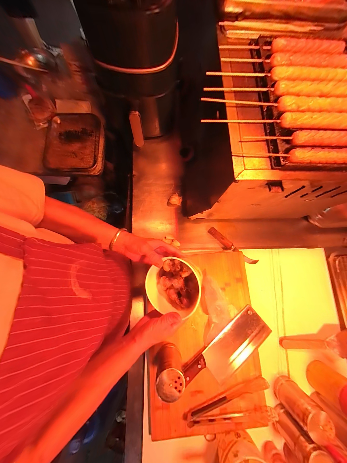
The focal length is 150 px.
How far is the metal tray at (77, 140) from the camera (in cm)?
59.5
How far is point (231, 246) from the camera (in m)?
0.504
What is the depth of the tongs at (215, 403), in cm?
38.9
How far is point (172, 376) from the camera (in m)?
0.343
